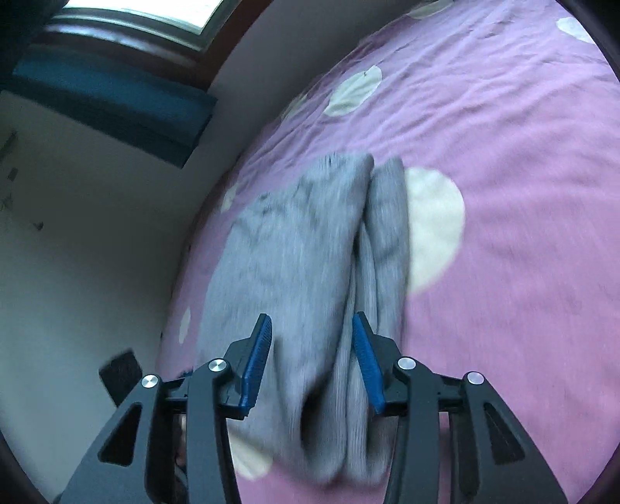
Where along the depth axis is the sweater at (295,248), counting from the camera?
6.9 in
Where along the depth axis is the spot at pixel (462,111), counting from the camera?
5.0 in
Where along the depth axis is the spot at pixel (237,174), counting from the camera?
22.8 in
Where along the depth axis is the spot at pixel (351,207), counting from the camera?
5.9 in
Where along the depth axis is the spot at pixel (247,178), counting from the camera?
18.9 in
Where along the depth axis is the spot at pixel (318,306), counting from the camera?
5.0 in
